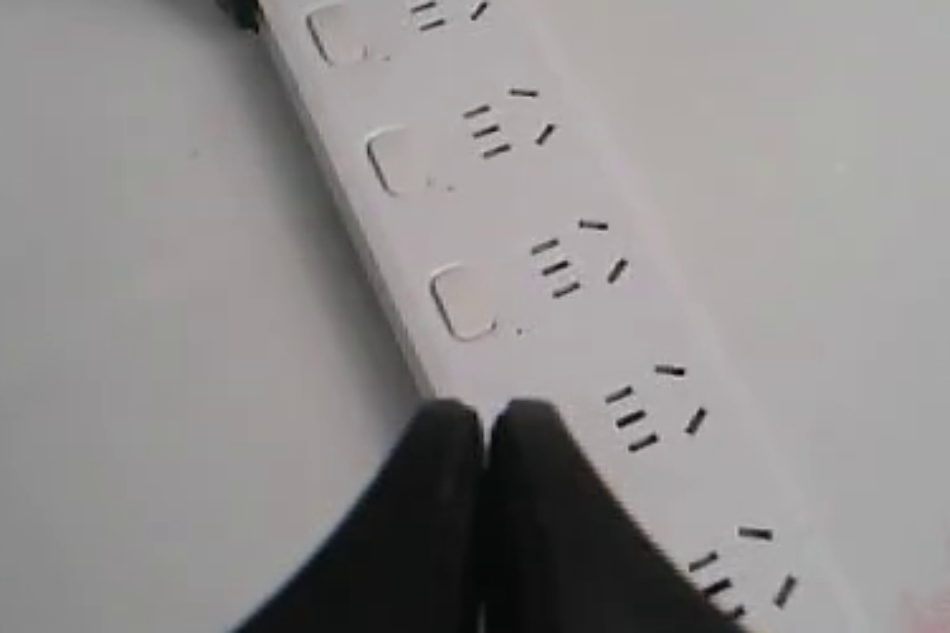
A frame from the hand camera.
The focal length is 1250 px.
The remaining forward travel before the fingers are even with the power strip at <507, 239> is 0.19 m.
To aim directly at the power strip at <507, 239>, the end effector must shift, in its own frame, down.
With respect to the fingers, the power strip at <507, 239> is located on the right.
